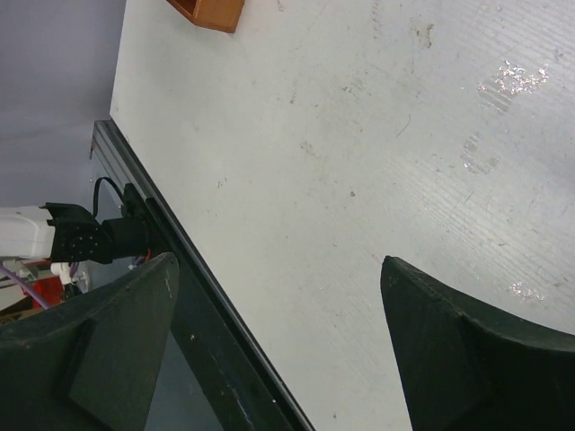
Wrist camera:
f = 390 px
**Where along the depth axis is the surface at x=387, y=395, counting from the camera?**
12.6 inches

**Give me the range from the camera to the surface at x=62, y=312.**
3.4 inches

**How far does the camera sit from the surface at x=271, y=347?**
16.8 inches

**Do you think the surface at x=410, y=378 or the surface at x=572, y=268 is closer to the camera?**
the surface at x=410, y=378

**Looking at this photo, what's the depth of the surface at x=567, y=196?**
8.5 inches

